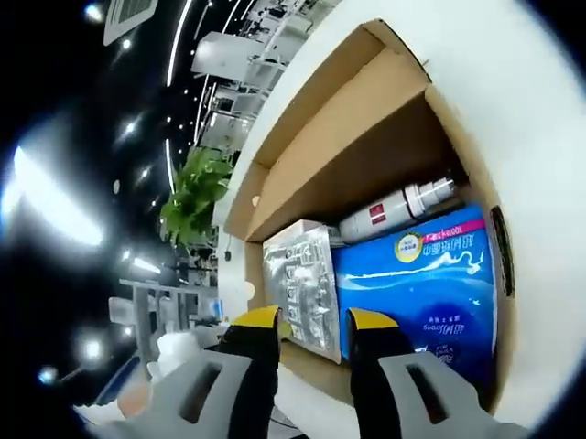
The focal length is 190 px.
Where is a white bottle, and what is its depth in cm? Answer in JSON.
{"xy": [406, 205], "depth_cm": 13.1}
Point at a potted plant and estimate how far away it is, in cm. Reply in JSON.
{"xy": [202, 180], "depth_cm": 55.6}
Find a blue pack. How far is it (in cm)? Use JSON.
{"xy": [424, 274], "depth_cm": 8.4}
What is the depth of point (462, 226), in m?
0.07
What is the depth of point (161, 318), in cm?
164.9
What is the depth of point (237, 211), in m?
0.30
